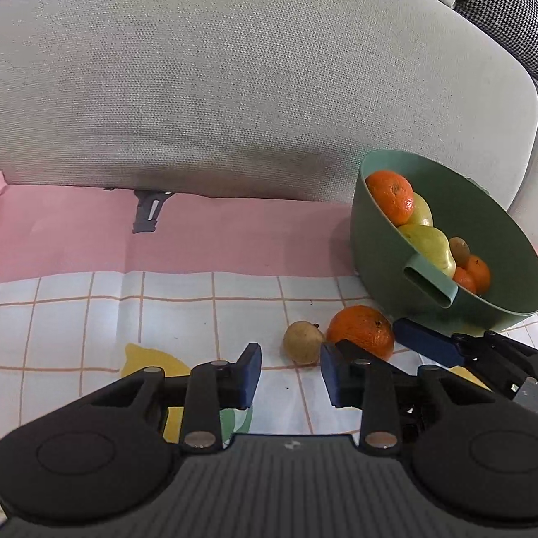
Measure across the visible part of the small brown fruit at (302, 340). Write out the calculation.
Physical size: about 2.7 cm
Edges: (296, 363), (308, 322)
Size in pixels = sqrt((308 - 296)^2 + (363 - 322)^2) = 43 px
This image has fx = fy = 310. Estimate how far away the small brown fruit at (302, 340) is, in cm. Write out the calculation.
Depth = focal length * physical size / size in pixels = 310 * 2.7 / 43 = 19.5 cm
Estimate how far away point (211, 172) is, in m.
0.279
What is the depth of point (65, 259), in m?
0.185
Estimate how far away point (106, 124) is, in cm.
22.0
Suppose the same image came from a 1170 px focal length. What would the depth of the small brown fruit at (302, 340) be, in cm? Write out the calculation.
Depth = focal length * physical size / size in pixels = 1170 * 2.7 / 43 = 73.5 cm
